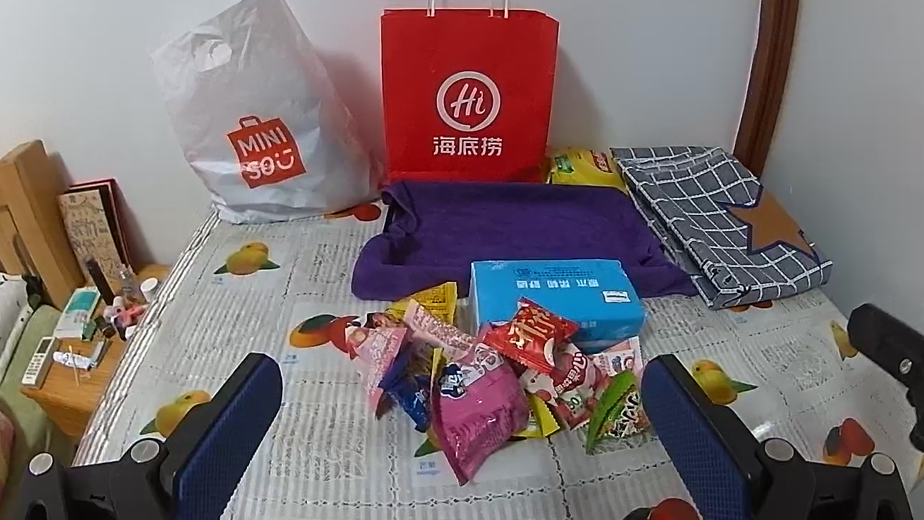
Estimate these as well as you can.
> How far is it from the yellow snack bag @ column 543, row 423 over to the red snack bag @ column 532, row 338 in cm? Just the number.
7.3
